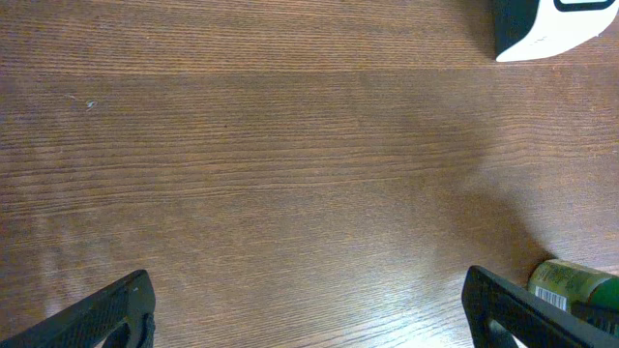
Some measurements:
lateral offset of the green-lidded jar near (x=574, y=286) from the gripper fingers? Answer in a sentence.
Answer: To be in line with the green-lidded jar near (x=574, y=286), the fingertips should slide 25.4 centimeters to the right.
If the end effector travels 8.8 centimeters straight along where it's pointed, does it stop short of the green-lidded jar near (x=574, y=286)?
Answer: yes
